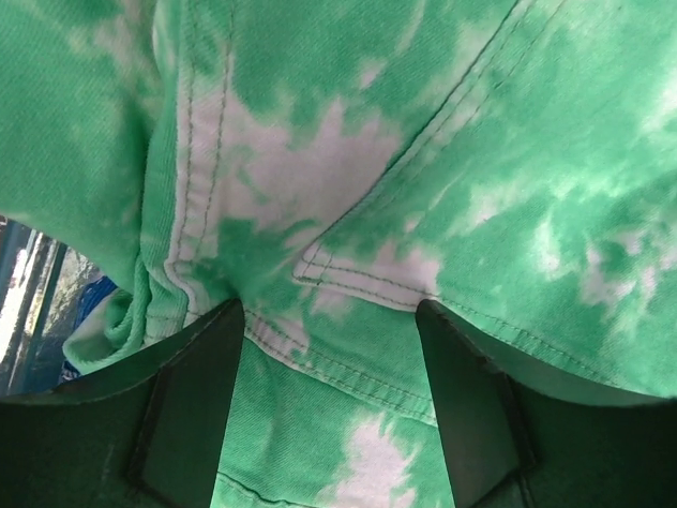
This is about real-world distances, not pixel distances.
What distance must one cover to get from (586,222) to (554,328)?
0.04 m

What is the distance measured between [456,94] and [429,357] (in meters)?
0.08

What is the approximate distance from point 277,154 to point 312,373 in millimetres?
74

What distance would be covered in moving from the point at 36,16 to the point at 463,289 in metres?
0.13

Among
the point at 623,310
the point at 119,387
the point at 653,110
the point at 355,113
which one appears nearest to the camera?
the point at 119,387

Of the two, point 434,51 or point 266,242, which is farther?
point 266,242

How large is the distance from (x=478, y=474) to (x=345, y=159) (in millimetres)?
79

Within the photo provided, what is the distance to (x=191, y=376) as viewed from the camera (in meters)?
0.10

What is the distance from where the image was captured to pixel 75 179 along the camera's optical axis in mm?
92

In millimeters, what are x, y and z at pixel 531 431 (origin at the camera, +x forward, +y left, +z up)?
(68, -32, -29)

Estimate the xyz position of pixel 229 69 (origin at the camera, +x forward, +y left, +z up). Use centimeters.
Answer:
(8.0, 2.1, 3.5)

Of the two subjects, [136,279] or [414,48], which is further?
[136,279]

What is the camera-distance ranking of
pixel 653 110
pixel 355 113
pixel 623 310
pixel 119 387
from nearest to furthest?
pixel 119 387
pixel 355 113
pixel 653 110
pixel 623 310

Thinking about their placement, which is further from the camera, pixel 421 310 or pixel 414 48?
pixel 421 310

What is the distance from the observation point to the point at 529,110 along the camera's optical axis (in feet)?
0.35

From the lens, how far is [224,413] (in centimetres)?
12.6

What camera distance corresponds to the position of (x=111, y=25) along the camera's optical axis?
0.266 feet

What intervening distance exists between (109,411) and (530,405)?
6.7 centimetres

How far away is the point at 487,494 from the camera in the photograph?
8.7 cm

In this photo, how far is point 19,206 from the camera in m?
0.09

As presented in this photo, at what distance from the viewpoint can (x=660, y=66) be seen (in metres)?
0.11

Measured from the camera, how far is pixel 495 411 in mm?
84

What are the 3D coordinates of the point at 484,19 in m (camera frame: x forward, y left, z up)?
(0.087, -0.031, 0.049)
